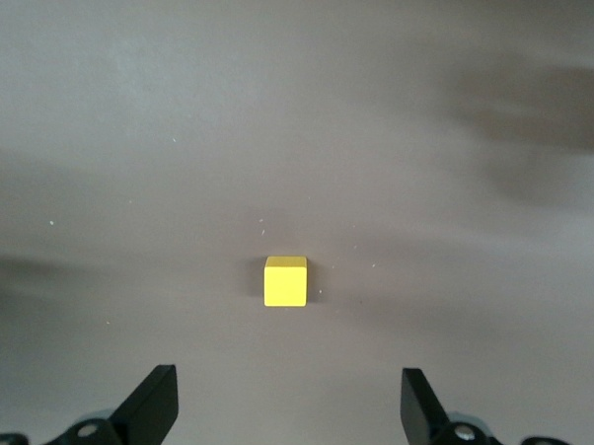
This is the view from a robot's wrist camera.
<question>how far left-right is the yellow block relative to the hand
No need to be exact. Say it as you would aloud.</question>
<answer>left: two centimetres</answer>
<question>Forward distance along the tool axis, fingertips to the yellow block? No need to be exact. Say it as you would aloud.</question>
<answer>twenty-eight centimetres</answer>
